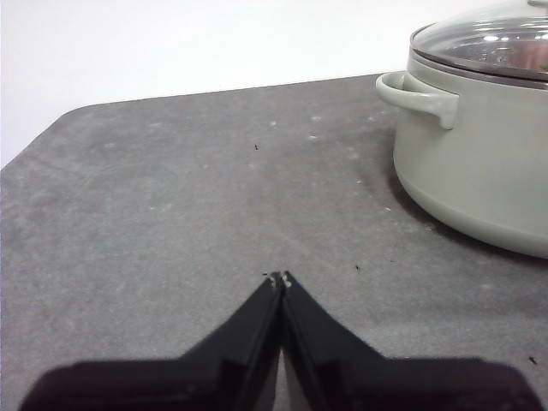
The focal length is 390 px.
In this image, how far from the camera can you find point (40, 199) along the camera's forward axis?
44.7 centimetres

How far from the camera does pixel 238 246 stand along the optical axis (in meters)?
0.341

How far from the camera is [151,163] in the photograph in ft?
1.649

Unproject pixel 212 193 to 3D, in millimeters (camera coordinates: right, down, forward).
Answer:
(-74, -14, 424)

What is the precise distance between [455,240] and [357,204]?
9.5 cm

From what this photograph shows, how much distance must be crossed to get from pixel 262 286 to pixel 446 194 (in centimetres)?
22.4

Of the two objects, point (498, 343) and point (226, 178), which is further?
point (226, 178)

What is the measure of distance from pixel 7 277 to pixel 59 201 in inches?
4.86

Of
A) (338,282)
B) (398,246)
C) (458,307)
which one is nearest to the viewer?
(458,307)

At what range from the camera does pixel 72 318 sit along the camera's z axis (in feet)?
0.948

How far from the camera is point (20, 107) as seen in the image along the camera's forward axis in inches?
28.36

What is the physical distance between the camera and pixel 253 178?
443mm

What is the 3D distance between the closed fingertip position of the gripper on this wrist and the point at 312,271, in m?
0.178

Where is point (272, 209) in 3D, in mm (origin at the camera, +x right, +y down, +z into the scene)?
(-8, 3, 386)

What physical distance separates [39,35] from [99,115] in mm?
164

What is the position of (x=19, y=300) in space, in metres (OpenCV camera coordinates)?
(-0.207, 0.075, 0.309)

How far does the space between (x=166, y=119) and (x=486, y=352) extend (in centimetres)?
55.9

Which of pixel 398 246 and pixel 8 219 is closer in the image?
pixel 398 246

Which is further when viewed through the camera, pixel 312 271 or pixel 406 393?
pixel 312 271

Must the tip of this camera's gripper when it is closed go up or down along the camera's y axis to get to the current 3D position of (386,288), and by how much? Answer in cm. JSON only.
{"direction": "down", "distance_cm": 3.4}

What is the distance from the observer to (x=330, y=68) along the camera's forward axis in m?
0.760

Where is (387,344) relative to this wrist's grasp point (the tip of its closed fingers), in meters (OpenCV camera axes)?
(0.067, 0.060, 0.112)

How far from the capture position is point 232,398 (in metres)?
0.064

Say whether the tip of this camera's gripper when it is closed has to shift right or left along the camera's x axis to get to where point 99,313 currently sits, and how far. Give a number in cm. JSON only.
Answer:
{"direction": "left", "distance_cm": 13.4}

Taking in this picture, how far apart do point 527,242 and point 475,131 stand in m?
0.085

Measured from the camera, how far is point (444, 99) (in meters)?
0.264

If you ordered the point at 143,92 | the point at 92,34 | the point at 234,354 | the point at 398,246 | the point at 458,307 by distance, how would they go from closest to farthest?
the point at 234,354
the point at 458,307
the point at 398,246
the point at 92,34
the point at 143,92
